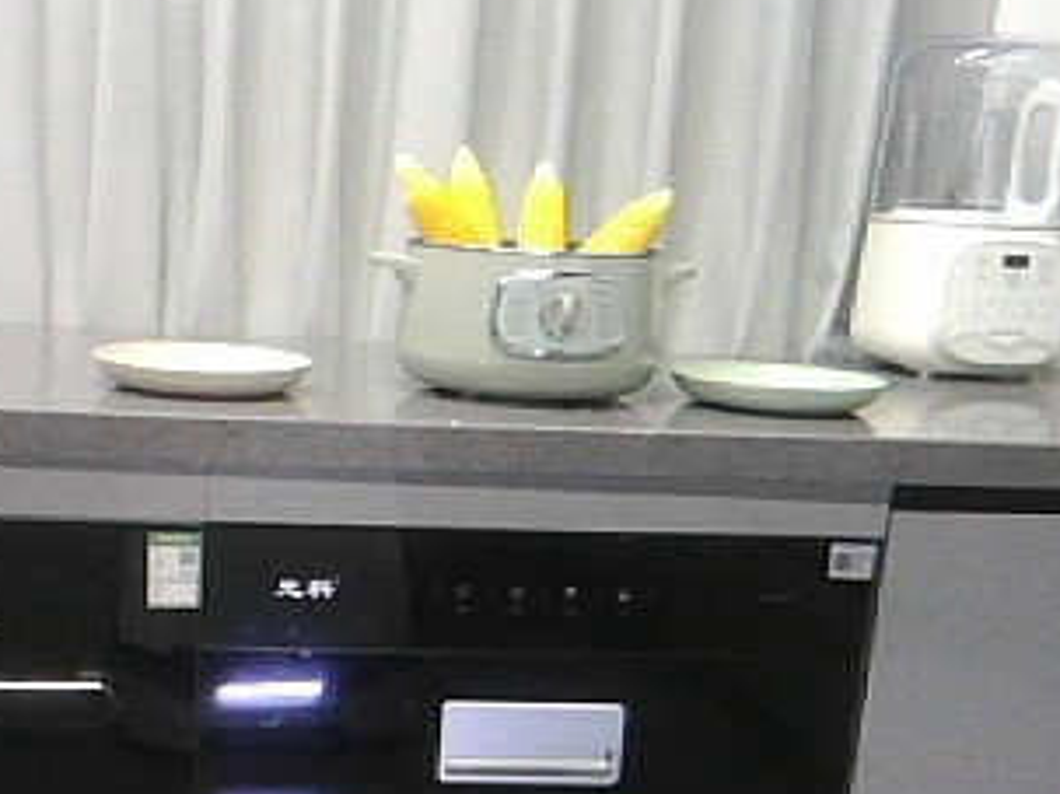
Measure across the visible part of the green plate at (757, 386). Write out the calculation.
Physical size: about 18.2 cm
Endpoints: (671, 380), (877, 396)
Size in the image = sqrt((877 - 671)^2 + (396 - 380)^2) = 207 px
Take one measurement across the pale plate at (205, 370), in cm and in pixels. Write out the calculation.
Physical size: about 17.5 cm
Endpoints: (103, 370), (306, 370)
Size in the image = 306 - 103 = 203 px
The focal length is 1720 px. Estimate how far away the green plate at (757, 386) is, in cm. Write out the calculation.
Depth = focal length * physical size / size in the image = 1720 * 18.2 / 207 = 151.2 cm
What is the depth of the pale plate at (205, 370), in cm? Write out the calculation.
Depth = focal length * physical size / size in the image = 1720 * 17.5 / 203 = 148.3 cm
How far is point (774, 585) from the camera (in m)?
1.50
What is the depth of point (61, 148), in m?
1.95
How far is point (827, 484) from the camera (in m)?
1.47
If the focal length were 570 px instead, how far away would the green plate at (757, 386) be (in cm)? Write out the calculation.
Depth = focal length * physical size / size in the image = 570 * 18.2 / 207 = 50.1 cm
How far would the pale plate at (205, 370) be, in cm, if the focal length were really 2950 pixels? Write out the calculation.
Depth = focal length * physical size / size in the image = 2950 * 17.5 / 203 = 254.3 cm
